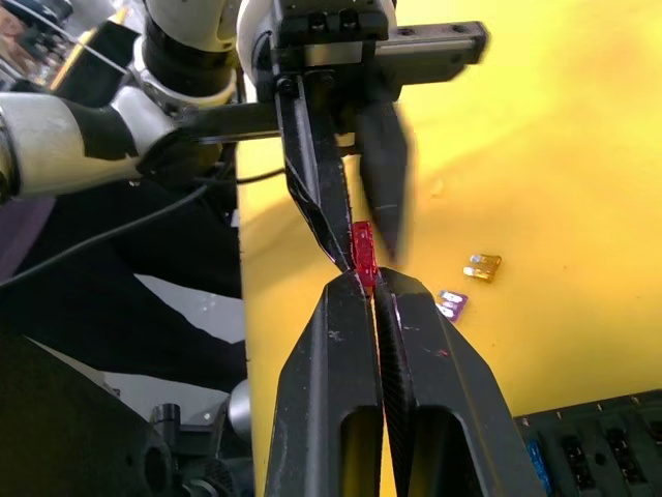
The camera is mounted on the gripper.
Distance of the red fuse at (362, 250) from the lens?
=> About 9.9 centimeters from the camera.
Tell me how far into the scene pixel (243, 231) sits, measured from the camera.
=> Estimated at 40.2 centimeters.
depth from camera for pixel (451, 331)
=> Depth: 7.1 centimeters.
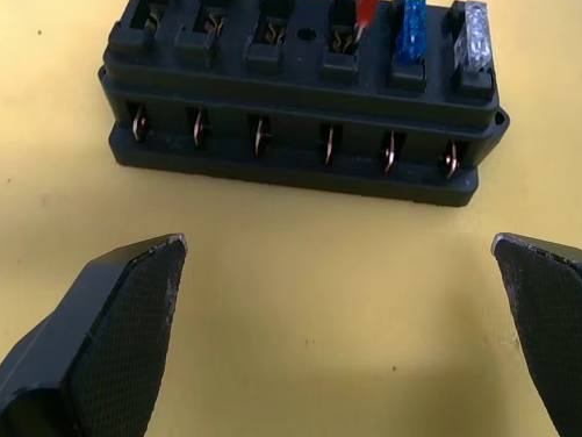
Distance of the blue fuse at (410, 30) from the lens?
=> About 10.4 centimeters from the camera.
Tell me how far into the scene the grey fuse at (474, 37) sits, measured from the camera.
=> Estimated at 10.5 centimeters.
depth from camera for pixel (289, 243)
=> Depth: 11.4 centimeters.
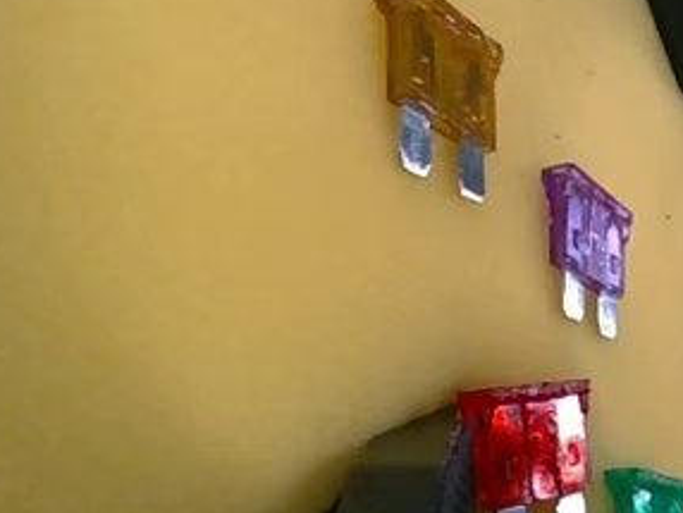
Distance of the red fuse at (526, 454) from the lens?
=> About 10.0 centimeters from the camera.
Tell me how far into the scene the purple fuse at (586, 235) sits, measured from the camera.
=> Estimated at 13.0 centimeters.
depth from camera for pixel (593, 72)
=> Depth: 15.2 centimeters.
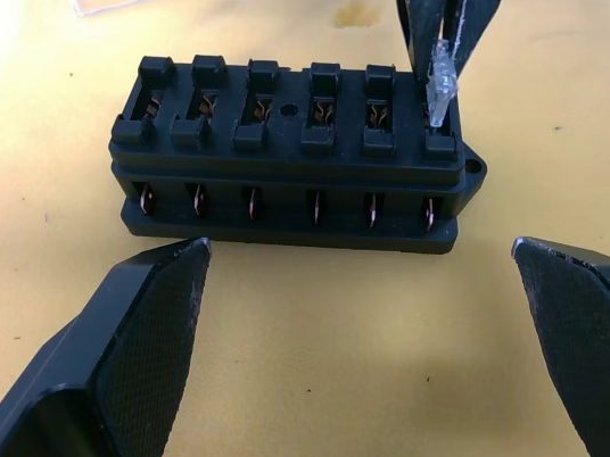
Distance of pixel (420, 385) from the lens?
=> About 10.7 centimeters from the camera.
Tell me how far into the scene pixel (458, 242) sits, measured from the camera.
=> Estimated at 12.5 centimeters.
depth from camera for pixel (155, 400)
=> Depth: 7.4 centimeters.
